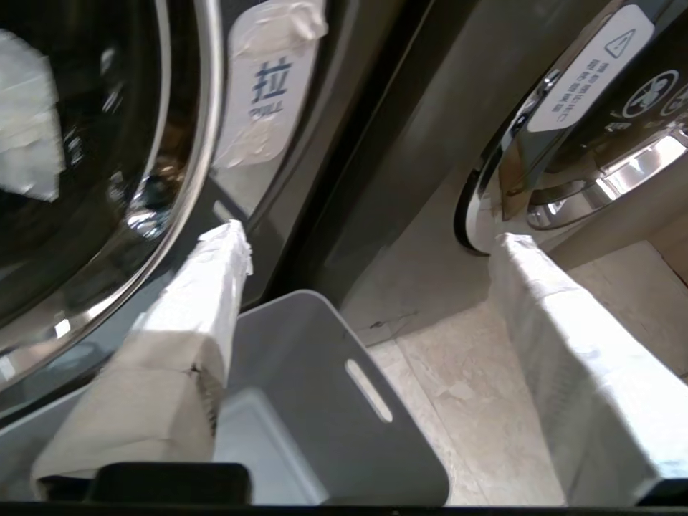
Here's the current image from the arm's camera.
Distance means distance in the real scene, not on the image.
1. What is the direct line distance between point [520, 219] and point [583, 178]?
10.4cm or so.
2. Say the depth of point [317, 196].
I'd say 40.5cm.
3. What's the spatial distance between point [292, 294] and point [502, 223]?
Straight line: 24.8cm.
